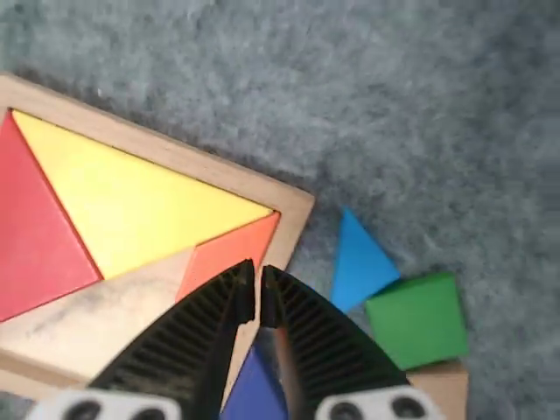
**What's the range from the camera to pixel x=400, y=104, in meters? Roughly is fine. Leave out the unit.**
0.15

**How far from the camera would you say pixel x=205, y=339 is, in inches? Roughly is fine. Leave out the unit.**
4

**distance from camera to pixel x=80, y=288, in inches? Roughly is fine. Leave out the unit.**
6

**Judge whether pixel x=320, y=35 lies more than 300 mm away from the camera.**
no

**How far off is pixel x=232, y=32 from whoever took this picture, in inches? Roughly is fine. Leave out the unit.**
6

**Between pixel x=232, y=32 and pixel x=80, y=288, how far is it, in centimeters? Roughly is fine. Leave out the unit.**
11

